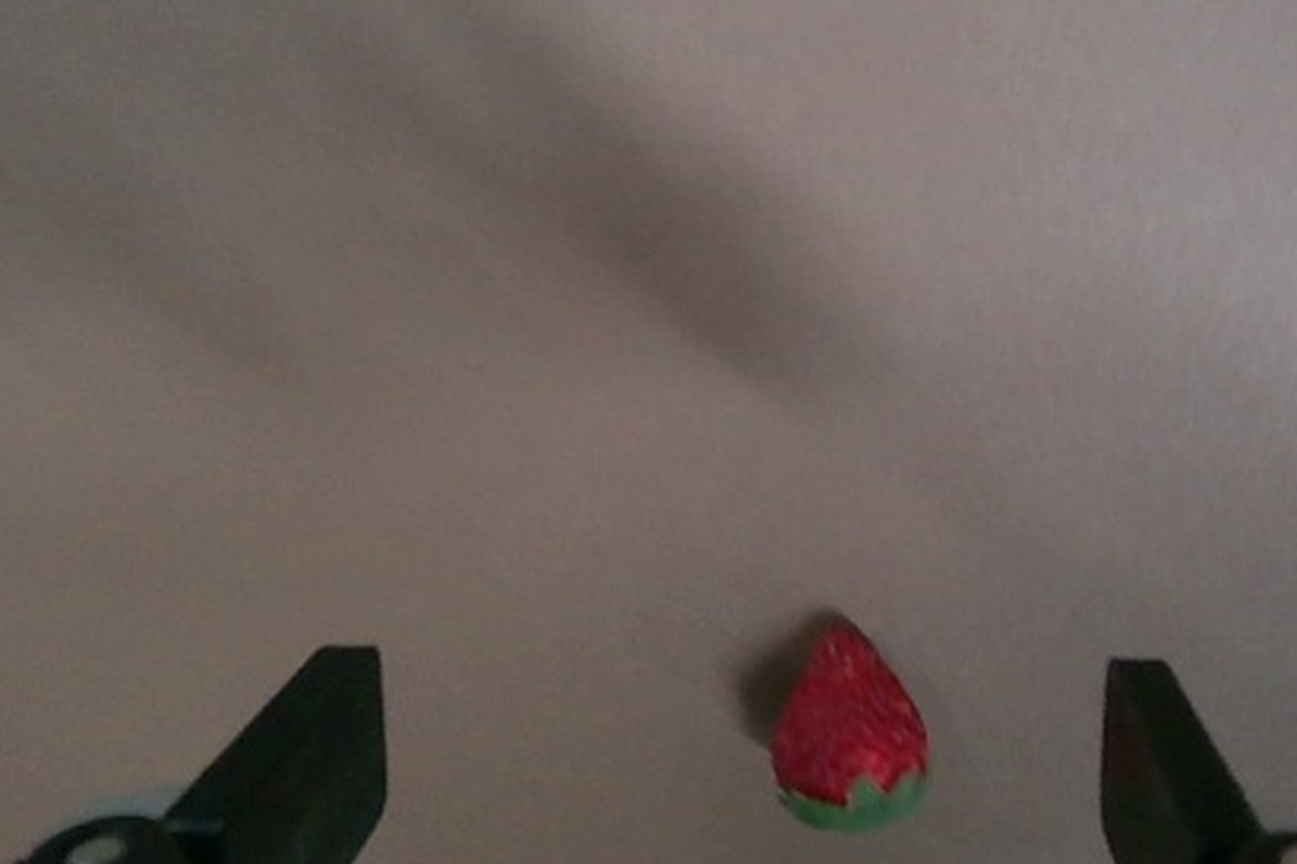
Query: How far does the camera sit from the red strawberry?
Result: Roughly 23.1 centimeters
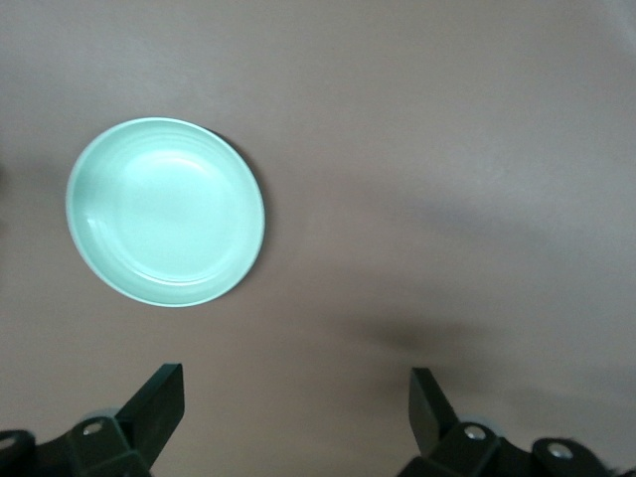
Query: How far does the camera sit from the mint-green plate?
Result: Roughly 41.6 centimeters
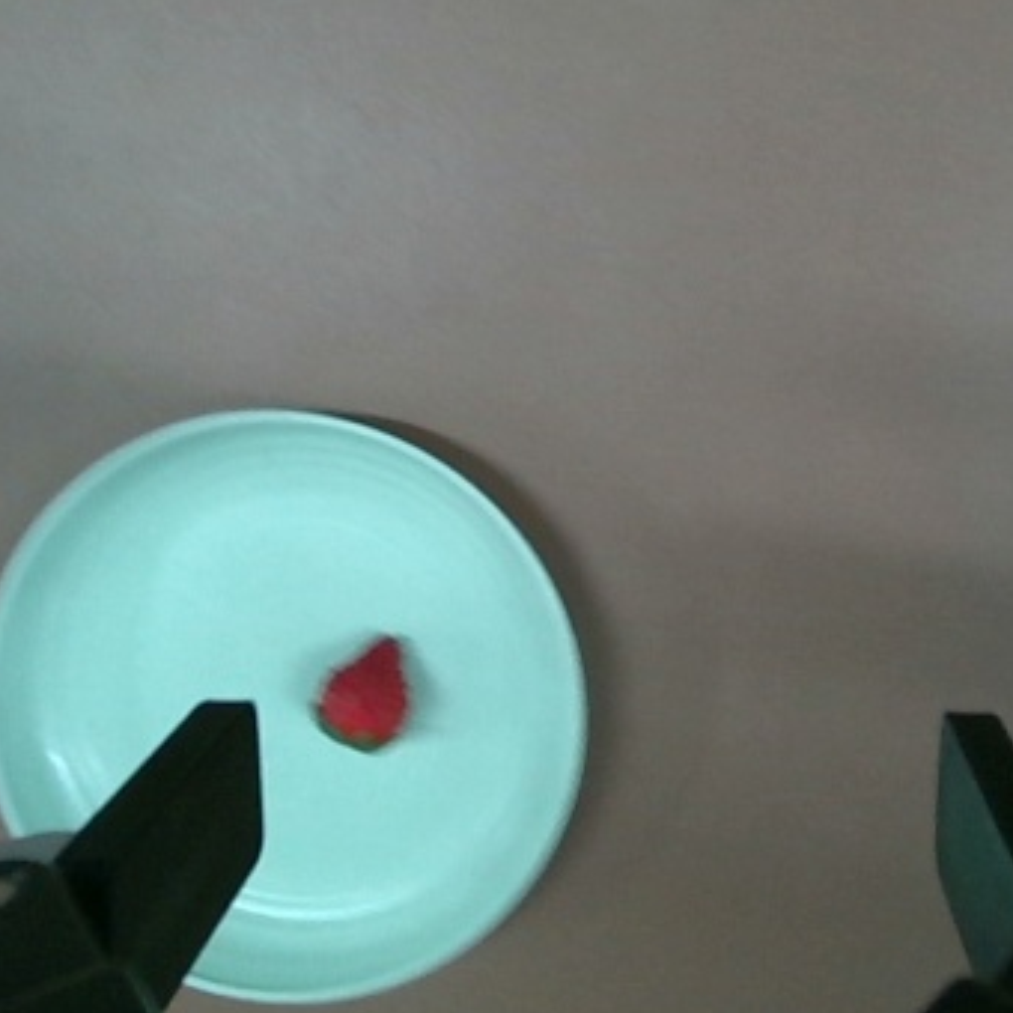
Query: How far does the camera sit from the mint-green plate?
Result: Roughly 39.6 centimeters
